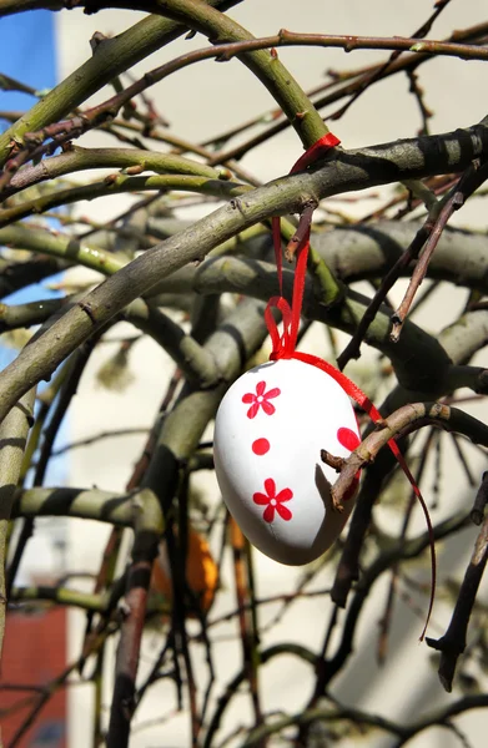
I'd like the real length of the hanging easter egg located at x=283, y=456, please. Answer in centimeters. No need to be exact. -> 6 centimeters
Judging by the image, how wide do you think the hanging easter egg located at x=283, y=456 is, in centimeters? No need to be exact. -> 4 centimeters
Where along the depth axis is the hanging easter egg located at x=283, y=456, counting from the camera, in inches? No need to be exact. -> 16 inches
